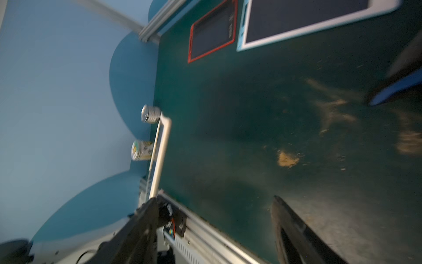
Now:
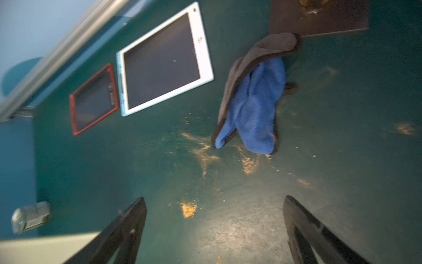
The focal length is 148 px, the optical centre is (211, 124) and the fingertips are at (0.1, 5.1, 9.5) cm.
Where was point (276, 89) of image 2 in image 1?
out of view
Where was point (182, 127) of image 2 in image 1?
[309, 72]
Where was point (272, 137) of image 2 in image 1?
out of view
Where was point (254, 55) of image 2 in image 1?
out of view
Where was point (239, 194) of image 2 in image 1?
[373, 171]
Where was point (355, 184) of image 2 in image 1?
out of view
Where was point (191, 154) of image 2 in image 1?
[311, 105]
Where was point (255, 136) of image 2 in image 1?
out of view
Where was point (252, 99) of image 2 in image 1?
out of view
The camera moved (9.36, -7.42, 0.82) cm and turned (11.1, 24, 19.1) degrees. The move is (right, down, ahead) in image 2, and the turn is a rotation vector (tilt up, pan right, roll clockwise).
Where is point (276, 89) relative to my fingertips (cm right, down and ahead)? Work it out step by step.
Same point in image 1: out of view, so can't triangulate
Depth ≈ 24.8 cm
Right of the camera ≈ 10.9 cm
Down from the camera ≈ -5.3 cm
Offset = (right, down, depth) - fingertips = (10.9, -5.3, 24.8) - (0.1, 5.1, 9.5) = (10.8, -10.4, 15.3) cm
Would the fingertips close on that exact spot? no
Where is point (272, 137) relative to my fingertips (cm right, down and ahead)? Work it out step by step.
Same point in image 1: out of view, so can't triangulate
Depth ≈ 24.9 cm
Right of the camera ≈ 10.4 cm
Down from the camera ≈ 2.1 cm
Offset = (right, down, depth) - fingertips = (10.4, 2.1, 24.9) - (0.1, 5.1, 9.5) = (10.3, -3.0, 15.4) cm
Would the fingertips close on that exact spot? no
